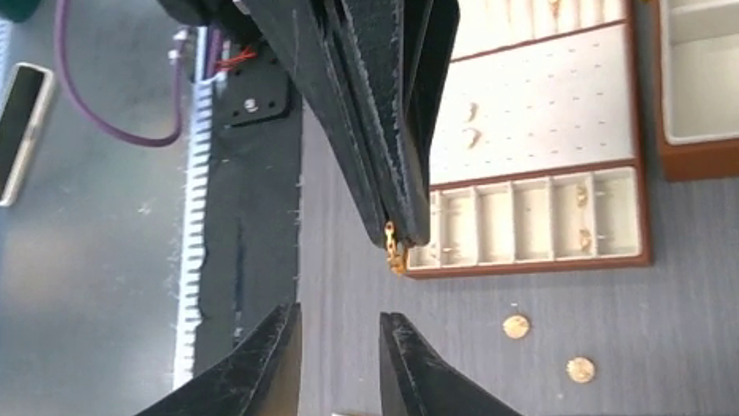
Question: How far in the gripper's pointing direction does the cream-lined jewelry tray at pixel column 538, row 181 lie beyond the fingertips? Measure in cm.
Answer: 20.2 centimeters

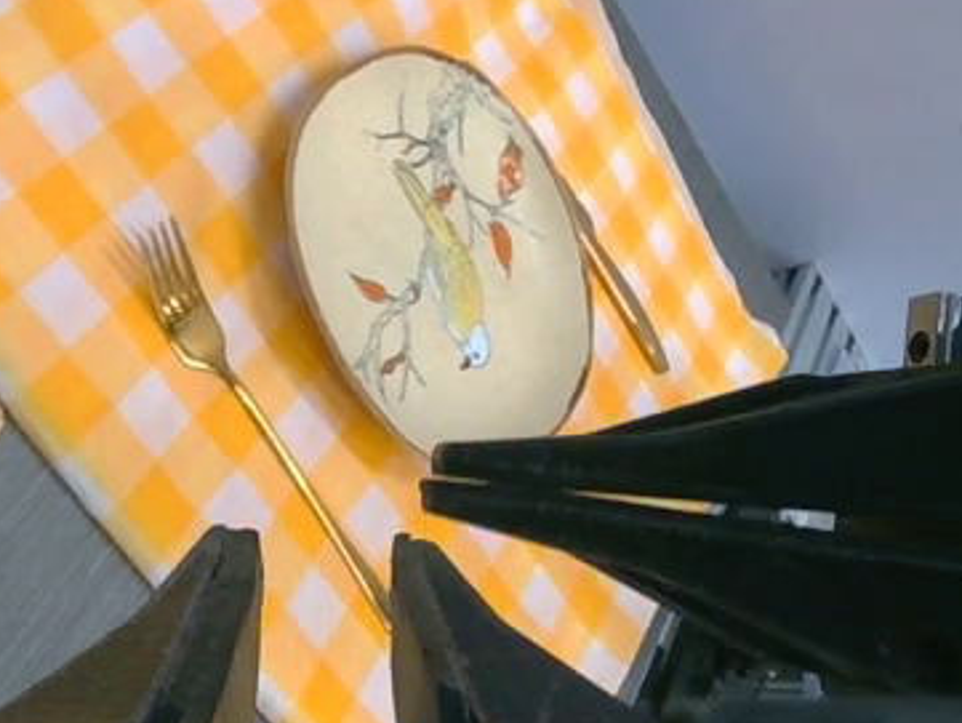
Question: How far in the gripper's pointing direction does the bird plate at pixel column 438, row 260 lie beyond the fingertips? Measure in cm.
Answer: 29.4 centimeters

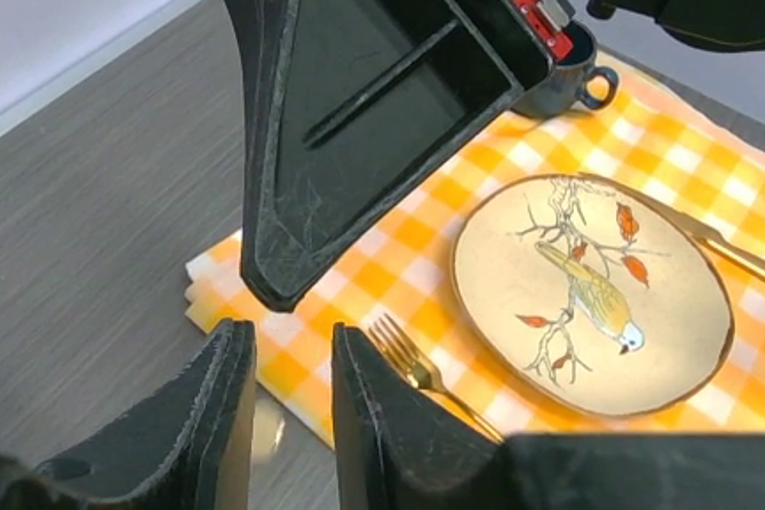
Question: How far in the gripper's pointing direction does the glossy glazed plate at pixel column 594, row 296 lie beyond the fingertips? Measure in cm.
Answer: 21.5 centimeters

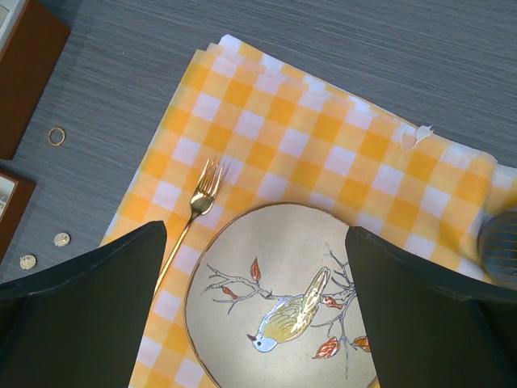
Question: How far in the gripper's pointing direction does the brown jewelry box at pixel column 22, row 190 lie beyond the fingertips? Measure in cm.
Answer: 14.3 centimeters

